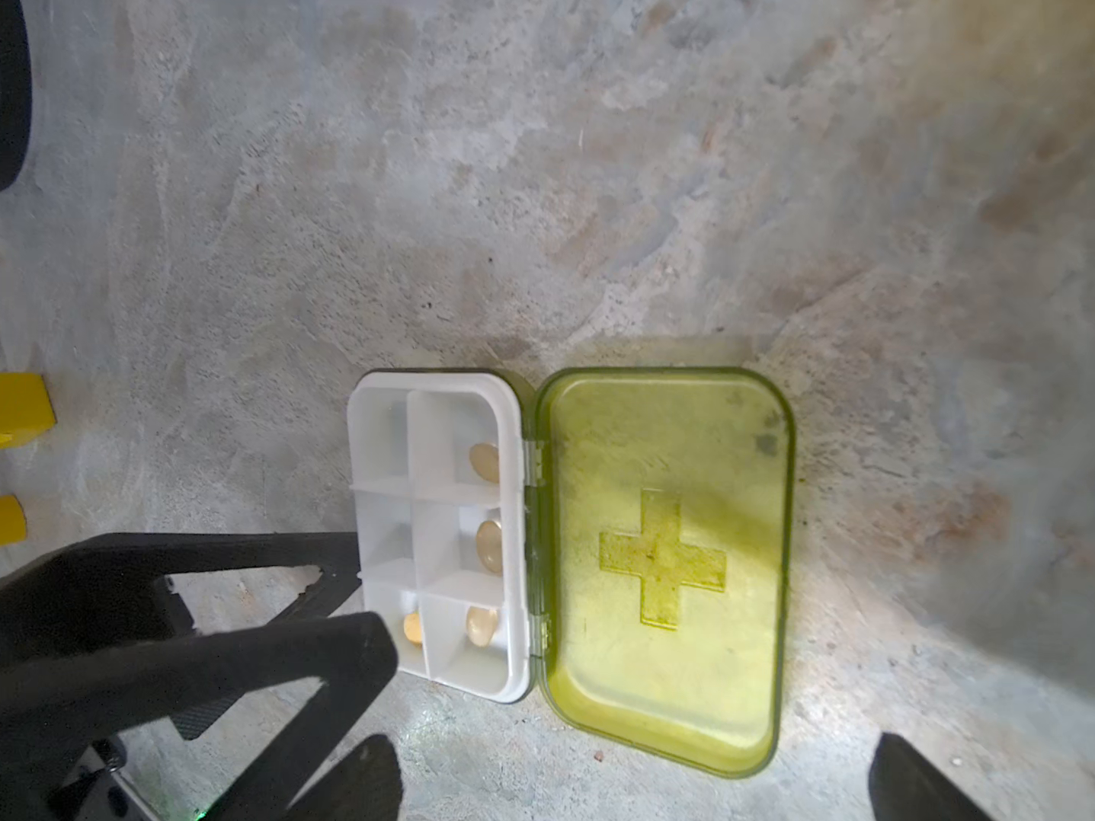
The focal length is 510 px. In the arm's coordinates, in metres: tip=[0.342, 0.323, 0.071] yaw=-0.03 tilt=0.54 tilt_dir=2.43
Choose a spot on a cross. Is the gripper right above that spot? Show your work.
Cross: at (650, 556)
Spot straight below the gripper: (710, 634)
Gap right in the picture ≈ -0.019 m
Gap up in the picture ≈ 0.019 m
Picture right, in the arm's axes = (cos(yaw), sin(yaw)) = (cos(-0.03), sin(-0.03)) = (1.000, -0.030)
Picture up, in the arm's axes = (-sin(yaw), cos(yaw)) = (0.030, 1.000)
Move = gap right × picture right + gap up × picture up = -0.019 × (1.000, -0.030) + 0.019 × (0.030, 1.000) = (-0.018, 0.020) m
Target = tip + move = (0.342, 0.323) + (-0.018, 0.020) = (0.324, 0.343) m
Distance to move = √((-0.018)² + 0.020²) = 0.027 m
Lined up (within 0.02 m)? 0.027 ≥ 0.02, so no
